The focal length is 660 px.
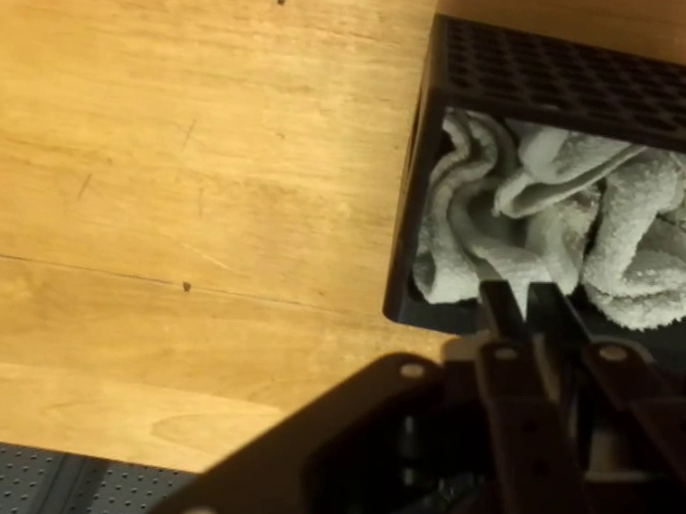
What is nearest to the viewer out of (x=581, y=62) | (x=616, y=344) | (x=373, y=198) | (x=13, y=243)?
(x=616, y=344)

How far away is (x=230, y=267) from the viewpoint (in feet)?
1.243

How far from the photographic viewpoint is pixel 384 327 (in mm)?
386

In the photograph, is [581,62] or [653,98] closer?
[653,98]

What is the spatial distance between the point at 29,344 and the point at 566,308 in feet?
1.219

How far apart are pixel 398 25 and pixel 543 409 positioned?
0.784ft

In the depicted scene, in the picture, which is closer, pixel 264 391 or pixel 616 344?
pixel 616 344

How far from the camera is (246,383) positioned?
1.375ft

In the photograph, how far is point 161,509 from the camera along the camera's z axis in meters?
0.091

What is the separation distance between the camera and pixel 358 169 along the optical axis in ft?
1.111

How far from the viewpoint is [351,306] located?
0.381 m

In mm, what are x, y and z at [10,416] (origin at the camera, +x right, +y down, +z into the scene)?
(-216, 104, 459)

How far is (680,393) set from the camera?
11.2cm

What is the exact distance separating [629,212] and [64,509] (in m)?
1.047

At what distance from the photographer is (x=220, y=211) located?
14.26 inches

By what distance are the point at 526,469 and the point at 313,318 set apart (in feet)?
0.998

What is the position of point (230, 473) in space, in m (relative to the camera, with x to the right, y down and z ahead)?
(-0.016, 0.031, 0.096)

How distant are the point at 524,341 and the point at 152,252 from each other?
287 mm

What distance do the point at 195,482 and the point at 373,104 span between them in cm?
25.1

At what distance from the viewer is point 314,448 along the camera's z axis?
101 mm

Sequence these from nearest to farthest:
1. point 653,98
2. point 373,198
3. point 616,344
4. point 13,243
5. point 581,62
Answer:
1. point 616,344
2. point 653,98
3. point 581,62
4. point 373,198
5. point 13,243

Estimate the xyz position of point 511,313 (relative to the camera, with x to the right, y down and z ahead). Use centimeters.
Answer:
(3.8, 1.3, 14.6)
